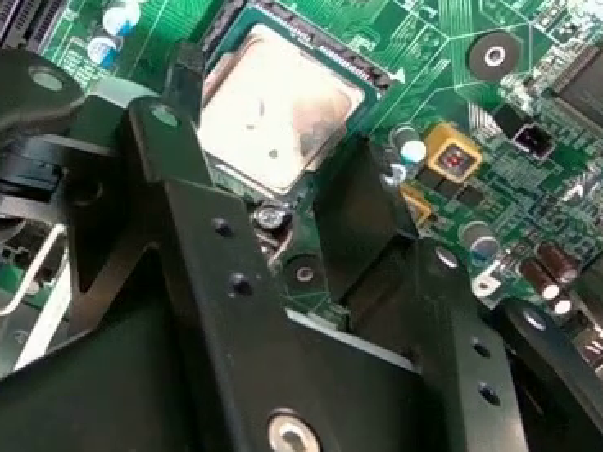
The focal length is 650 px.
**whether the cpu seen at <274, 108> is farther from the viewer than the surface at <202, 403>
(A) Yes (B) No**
A

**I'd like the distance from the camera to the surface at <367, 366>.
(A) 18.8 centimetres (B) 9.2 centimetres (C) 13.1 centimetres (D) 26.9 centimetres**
B

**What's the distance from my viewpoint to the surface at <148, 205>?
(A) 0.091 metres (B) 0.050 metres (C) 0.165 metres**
A

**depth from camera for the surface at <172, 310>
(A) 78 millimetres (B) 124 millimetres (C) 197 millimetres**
A

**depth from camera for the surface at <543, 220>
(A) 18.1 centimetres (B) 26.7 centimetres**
A

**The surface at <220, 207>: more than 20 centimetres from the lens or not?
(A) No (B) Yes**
A

